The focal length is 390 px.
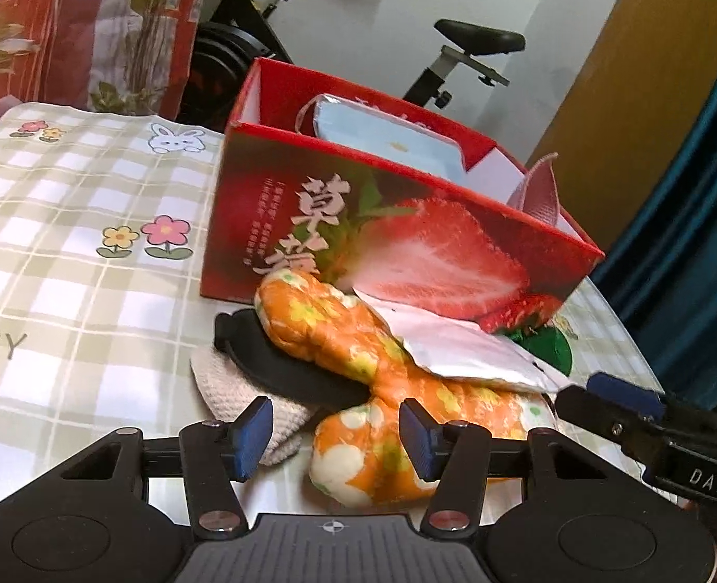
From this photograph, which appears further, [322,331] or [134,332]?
[134,332]

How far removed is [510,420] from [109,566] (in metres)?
0.22

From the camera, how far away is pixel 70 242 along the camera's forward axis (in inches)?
9.38

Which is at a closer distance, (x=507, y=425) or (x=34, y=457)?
(x=34, y=457)

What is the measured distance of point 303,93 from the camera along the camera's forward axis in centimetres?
37.2

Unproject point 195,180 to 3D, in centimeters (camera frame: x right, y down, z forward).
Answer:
(-16.3, -11.4, 35.8)

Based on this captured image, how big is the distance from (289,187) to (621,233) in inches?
35.79

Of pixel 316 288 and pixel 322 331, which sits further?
pixel 316 288

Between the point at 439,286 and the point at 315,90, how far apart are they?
0.821ft

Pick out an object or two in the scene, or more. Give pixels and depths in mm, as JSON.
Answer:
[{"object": "checked tablecloth", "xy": [55, 274], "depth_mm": 214}, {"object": "rounded lobe", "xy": [362, 456], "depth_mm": 163}, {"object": "red strawberry box", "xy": [393, 232], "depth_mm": 244}]

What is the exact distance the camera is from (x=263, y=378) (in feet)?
0.60

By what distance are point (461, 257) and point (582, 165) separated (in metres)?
0.67

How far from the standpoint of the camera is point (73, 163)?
30.5 centimetres

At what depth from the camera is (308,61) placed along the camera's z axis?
115.3 centimetres

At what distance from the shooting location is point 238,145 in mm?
189

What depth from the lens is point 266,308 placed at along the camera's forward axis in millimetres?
195

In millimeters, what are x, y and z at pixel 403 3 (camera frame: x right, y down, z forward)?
(163, -951, 1021)

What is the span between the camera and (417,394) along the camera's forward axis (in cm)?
19.1
